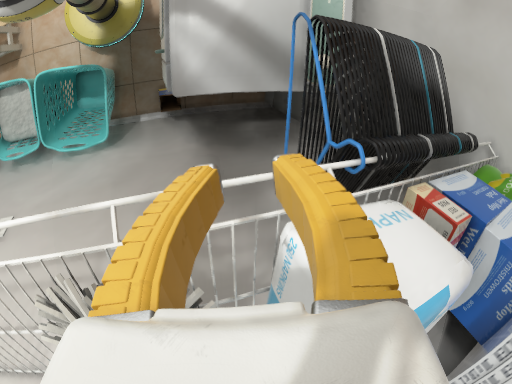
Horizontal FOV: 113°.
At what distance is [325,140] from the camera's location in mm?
562

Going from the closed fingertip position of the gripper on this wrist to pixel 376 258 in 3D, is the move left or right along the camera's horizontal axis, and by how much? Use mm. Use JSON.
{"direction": "right", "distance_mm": 42}

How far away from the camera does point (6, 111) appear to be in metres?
0.887

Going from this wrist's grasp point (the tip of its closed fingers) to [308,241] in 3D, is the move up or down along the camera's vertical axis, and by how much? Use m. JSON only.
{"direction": "down", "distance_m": 0.027}

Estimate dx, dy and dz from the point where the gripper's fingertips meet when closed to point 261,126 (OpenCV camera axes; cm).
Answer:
(3.6, -35.8, 125.0)

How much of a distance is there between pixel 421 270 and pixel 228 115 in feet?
5.083

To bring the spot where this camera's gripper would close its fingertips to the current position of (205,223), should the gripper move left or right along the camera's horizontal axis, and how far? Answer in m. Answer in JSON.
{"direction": "left", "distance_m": 0.023}

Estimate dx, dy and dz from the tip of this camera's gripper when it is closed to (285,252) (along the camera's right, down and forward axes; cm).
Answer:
(3.5, 6.9, 9.0)

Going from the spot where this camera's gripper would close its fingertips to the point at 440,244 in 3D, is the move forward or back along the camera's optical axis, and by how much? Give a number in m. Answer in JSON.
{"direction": "forward", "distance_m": 0.062}

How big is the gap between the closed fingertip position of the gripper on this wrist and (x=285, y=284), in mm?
146

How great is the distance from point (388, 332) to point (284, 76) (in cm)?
98.4

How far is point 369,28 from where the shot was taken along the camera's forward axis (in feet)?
1.360

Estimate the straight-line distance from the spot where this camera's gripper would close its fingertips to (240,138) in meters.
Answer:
1.110

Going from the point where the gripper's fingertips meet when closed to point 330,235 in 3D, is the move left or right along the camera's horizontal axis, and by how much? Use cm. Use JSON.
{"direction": "right", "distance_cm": 3.1}

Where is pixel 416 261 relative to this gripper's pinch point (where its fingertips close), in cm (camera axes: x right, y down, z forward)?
(15.6, 7.2, 3.7)

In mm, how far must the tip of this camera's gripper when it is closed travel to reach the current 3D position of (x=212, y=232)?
518

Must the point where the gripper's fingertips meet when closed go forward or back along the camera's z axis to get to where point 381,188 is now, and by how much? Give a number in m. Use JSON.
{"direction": "forward", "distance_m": 0.151}

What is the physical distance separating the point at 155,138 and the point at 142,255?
1.287m

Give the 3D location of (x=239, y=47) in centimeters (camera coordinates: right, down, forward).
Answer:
(-5.7, -49.9, 80.2)

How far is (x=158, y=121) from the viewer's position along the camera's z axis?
150.6cm
